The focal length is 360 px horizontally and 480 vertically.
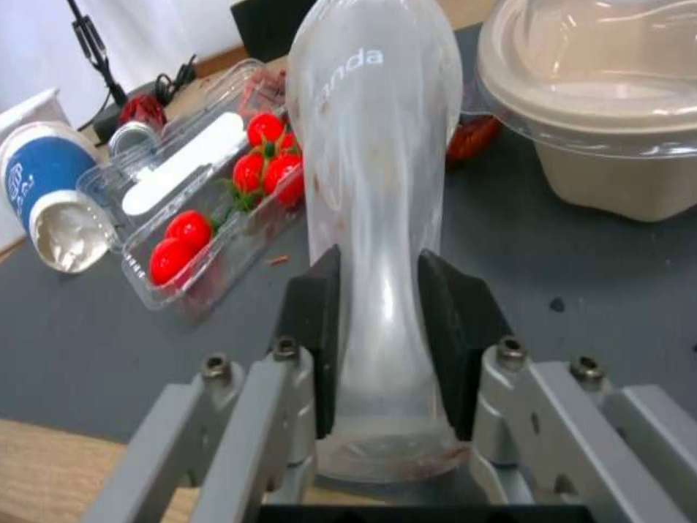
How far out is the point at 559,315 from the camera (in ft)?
0.50

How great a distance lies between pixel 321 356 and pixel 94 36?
0.81m

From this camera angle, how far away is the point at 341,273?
12.4cm

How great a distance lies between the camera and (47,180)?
32.2cm

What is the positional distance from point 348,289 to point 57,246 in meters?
0.34

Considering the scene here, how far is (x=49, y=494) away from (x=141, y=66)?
844 millimetres

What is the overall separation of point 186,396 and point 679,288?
7.16 inches

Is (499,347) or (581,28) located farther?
(581,28)

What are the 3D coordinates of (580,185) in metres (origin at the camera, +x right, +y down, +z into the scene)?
(0.111, -0.027, 0.167)

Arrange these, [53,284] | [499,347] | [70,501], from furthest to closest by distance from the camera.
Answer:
[53,284]
[70,501]
[499,347]

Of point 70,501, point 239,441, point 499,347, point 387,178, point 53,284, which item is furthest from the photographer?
point 53,284

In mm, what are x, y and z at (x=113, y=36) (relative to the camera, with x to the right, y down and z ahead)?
(-540, -388, 810)

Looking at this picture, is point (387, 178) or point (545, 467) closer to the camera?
point (545, 467)

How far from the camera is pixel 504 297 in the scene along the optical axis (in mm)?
168

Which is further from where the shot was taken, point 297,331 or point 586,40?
point 586,40

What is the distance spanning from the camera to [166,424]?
2.71 inches

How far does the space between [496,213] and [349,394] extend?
0.13 meters

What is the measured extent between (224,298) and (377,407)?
0.17 metres

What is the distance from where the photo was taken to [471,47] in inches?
14.53

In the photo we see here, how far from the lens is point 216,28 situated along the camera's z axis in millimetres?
694

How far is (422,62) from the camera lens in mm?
132

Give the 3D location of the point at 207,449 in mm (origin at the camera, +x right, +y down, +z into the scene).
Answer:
(-30, 30, 76)

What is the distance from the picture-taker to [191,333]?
0.775ft
